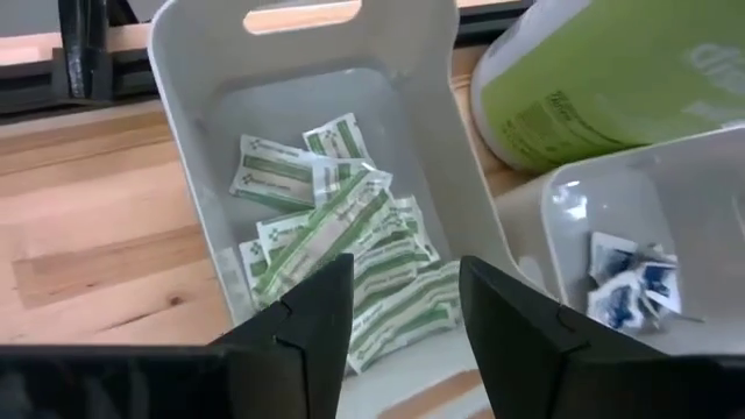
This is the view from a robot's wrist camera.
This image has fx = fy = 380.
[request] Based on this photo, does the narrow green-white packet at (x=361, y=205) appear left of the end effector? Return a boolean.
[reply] True
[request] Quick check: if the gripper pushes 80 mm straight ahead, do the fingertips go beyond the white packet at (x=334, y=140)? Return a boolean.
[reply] False
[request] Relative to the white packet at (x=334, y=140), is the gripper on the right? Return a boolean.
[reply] True
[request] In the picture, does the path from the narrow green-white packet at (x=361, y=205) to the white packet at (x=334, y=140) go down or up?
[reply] Up
